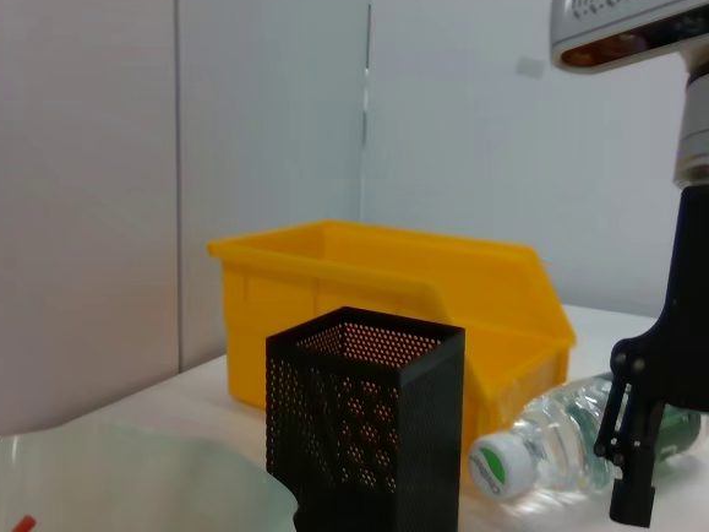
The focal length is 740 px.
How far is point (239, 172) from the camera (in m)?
0.665
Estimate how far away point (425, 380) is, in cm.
33.2
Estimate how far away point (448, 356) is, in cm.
35.0
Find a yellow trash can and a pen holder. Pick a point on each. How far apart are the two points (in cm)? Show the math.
Yellow trash can: at (290, 275), depth ≈ 47.9 cm
Pen holder: at (364, 385), depth ≈ 31.8 cm
Difference in the image plane ≈ 5.3 cm
Depth difference = 47.9 - 31.8 = 16.1 cm
Total distance = sqrt(difference in the image plane^2 + depth difference^2) = sqrt(5.3^2 + 16.1^2) = 16.9 cm
